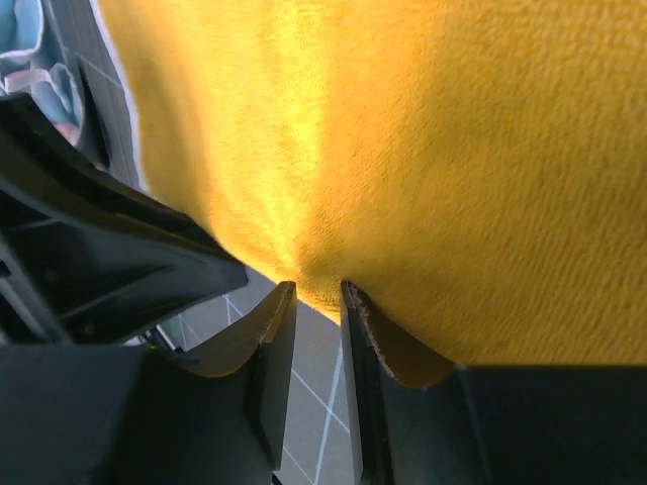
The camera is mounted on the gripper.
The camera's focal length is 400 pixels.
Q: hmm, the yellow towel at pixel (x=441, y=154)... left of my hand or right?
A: right
